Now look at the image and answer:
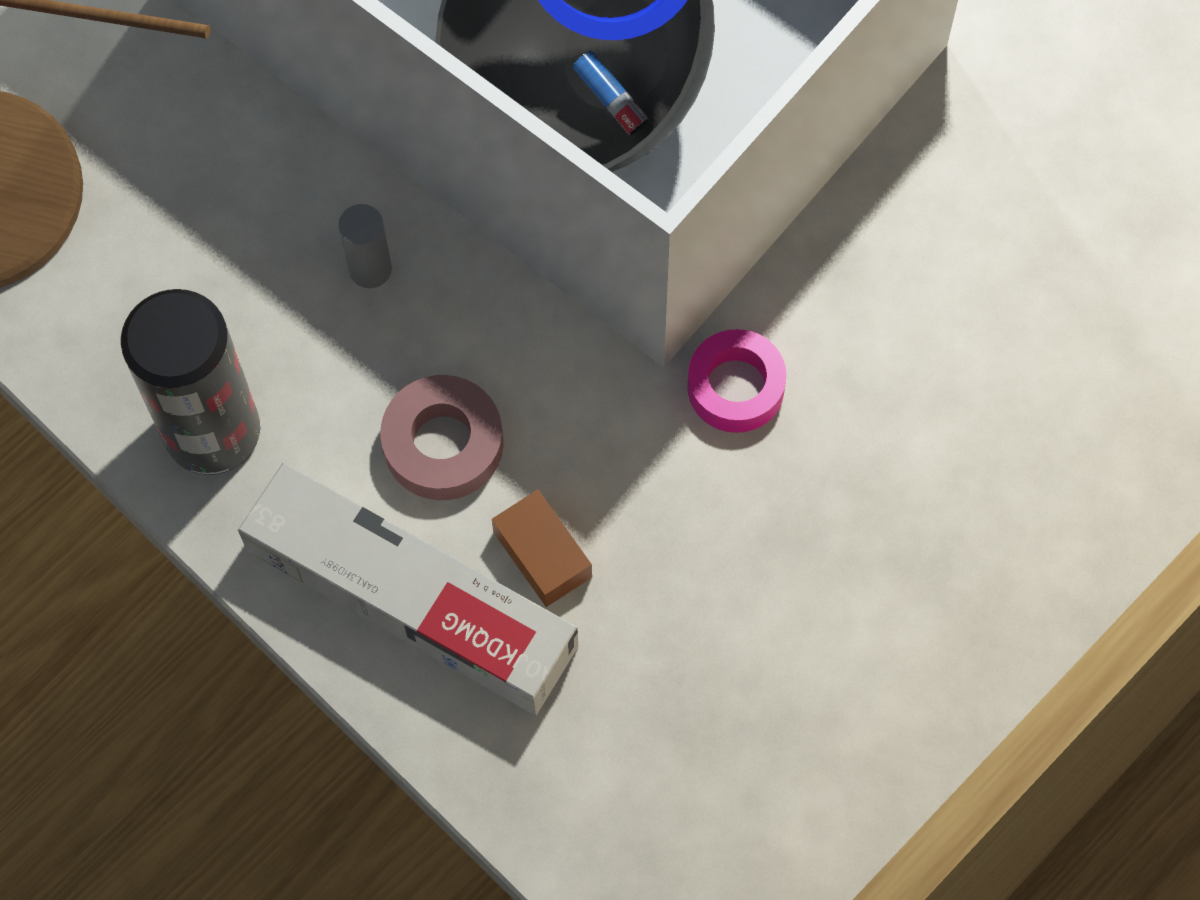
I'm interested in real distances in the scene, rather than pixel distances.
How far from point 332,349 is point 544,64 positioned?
20.5cm

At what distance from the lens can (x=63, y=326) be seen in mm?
1412

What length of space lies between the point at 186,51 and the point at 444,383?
26.6 cm

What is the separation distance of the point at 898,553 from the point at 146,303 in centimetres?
41.6

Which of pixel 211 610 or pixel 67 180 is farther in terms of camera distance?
pixel 211 610

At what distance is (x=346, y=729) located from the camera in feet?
4.396

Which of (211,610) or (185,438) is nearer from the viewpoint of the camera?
(185,438)

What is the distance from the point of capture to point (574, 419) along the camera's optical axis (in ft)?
4.562

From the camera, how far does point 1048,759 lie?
3.309ft

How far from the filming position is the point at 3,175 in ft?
4.690

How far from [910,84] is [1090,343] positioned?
184 mm

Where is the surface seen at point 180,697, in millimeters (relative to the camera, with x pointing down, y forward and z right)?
(204, 2101, -346)

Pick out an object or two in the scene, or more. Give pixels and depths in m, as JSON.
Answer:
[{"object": "cylinder", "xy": [365, 245], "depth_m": 1.368}]

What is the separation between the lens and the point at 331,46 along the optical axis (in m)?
1.364

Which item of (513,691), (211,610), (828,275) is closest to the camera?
(513,691)

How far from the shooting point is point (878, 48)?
1347 millimetres

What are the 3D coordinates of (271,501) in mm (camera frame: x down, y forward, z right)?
(27, 1336, -172)

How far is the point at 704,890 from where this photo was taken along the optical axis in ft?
4.263
